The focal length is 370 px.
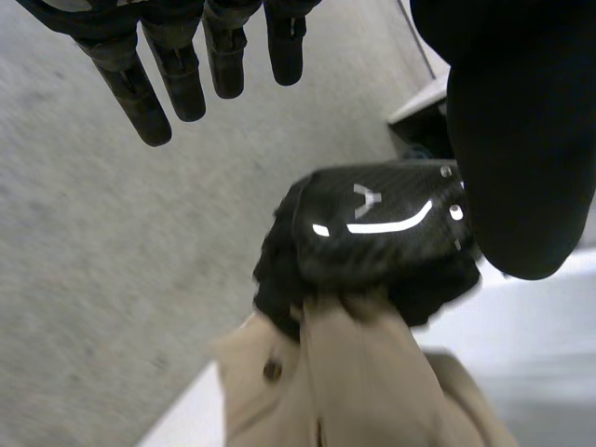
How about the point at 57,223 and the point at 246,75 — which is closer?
the point at 57,223

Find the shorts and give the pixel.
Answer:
(354,392)

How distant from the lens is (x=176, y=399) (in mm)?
647

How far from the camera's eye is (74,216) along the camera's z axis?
1.983 feet

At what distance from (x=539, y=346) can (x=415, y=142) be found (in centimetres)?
162.9

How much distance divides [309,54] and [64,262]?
3.585 ft

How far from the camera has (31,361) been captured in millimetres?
512

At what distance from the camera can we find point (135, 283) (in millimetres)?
649

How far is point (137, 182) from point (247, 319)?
0.367 metres

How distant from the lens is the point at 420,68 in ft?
7.612

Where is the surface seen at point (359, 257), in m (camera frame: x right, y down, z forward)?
(0.030, 0.015, 0.177)

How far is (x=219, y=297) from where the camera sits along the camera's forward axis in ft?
2.536

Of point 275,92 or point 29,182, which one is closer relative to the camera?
point 29,182

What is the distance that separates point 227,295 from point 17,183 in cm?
42.1

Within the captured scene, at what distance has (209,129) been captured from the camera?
2.877ft

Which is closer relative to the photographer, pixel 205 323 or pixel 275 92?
pixel 205 323

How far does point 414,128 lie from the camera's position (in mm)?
1782

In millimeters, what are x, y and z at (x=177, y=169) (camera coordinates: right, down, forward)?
(-259, -121, 779)
